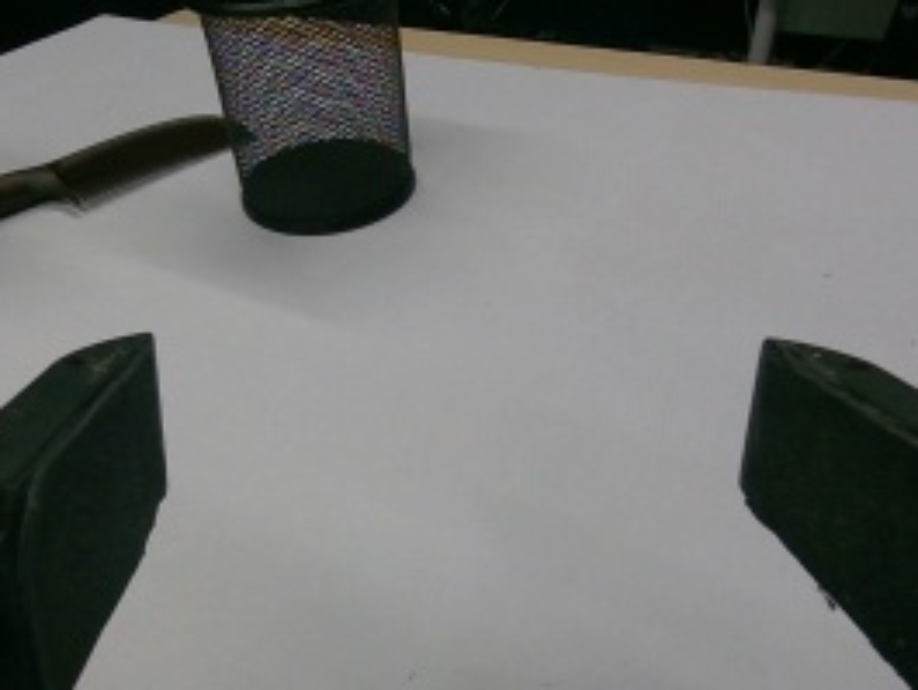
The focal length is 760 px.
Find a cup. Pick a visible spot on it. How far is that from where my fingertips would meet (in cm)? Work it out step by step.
Where the fingertips would meet: pixel (446, 372), depth ≈ 11.2 cm
Cup: pixel (299, 5), depth ≈ 26.6 cm
Ahead = object depth - fingertip depth = 26.6 - 11.2 = 15.4 cm
Right of the fingertips ≈ -4.0 cm
Down from the fingertips ≈ -12.1 cm
Distance = √(ahead² + right² + down²) = √(15.4² + (-4.0)² + (-12.1)²) = 20.0 cm
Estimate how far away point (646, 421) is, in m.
0.228
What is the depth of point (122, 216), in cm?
36.2
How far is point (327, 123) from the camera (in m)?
0.300
